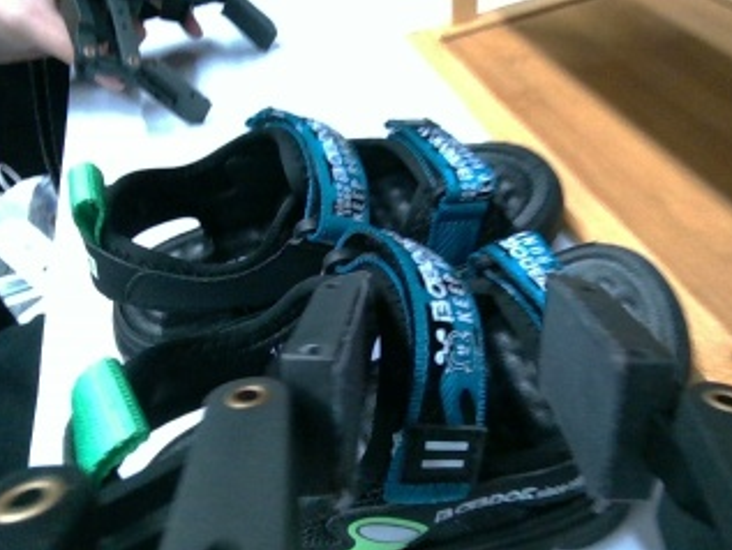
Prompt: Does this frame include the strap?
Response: yes

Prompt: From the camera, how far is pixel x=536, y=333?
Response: ~11.7 cm

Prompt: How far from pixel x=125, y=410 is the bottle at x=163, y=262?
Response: can't see any bottle

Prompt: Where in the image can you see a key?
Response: no key in this image

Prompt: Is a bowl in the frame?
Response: no

